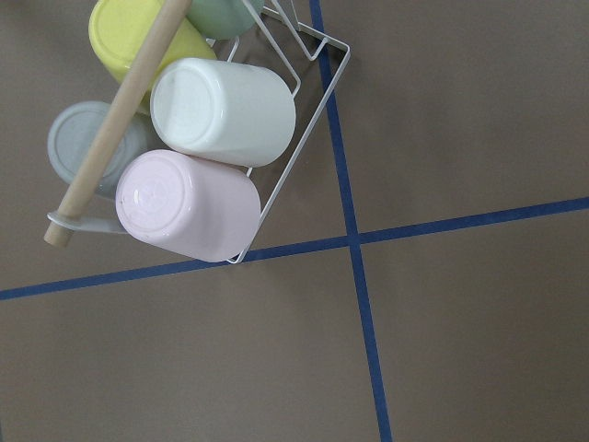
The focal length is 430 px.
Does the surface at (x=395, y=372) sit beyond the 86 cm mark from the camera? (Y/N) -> N
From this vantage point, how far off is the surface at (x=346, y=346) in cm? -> approximately 39.2 cm
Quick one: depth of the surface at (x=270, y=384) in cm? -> approximately 40.2 cm
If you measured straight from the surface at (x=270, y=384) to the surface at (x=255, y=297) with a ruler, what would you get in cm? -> approximately 8.2 cm
